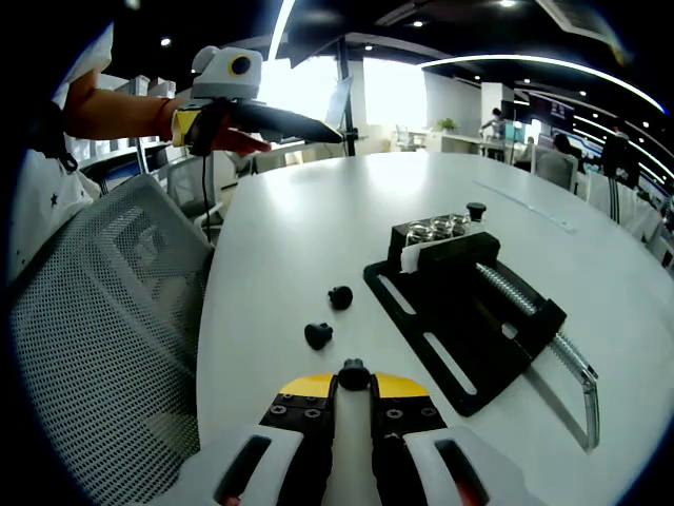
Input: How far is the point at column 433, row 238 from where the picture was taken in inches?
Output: It's about 6.3 inches away.
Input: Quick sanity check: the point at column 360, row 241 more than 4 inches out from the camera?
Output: Yes
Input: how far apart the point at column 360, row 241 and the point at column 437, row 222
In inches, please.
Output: 3.9 inches
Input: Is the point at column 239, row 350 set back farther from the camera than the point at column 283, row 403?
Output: Yes
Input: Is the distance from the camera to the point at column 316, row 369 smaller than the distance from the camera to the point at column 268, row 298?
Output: Yes
